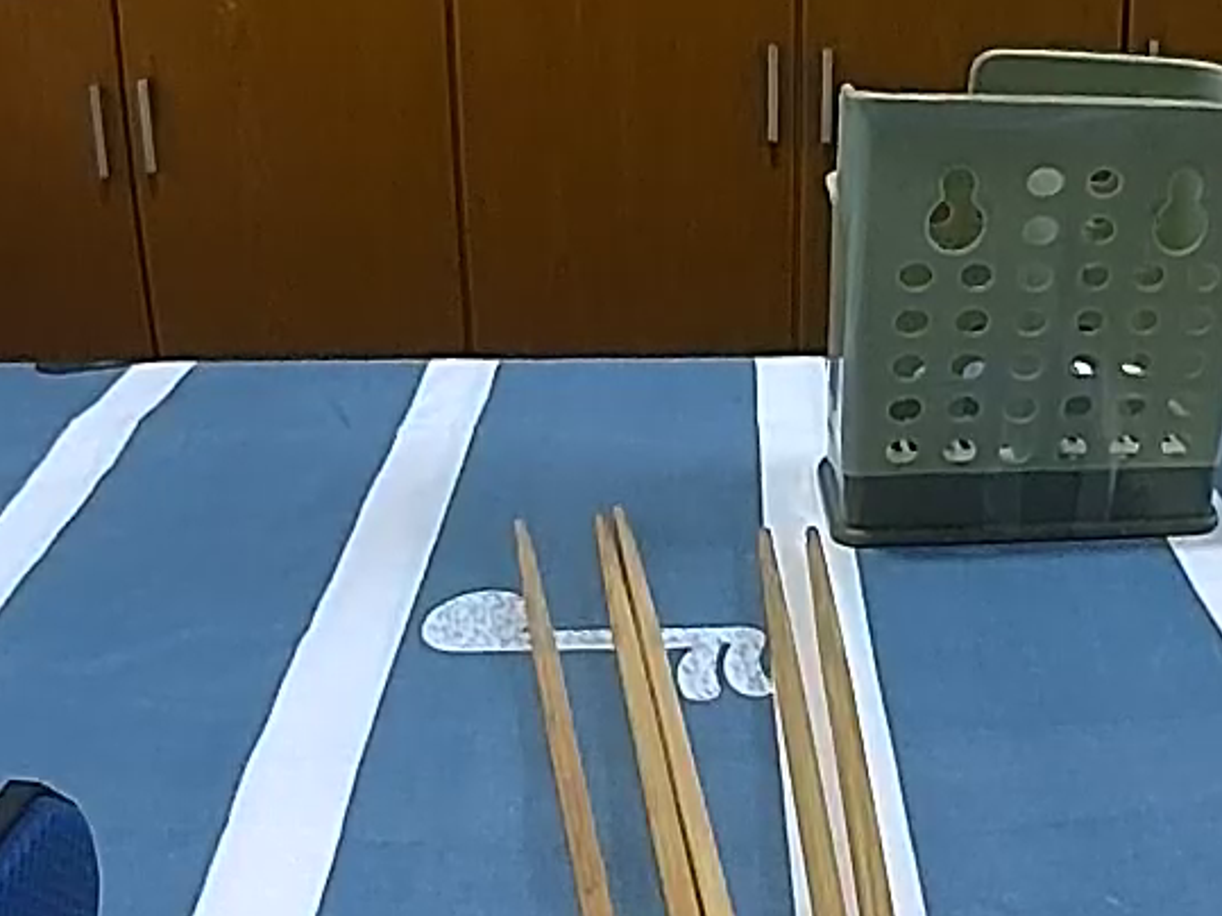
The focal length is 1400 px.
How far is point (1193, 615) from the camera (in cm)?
39.8
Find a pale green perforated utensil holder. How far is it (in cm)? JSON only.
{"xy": [1037, 332], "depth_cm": 41.4}
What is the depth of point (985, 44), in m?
1.529
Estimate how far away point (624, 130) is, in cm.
154.6
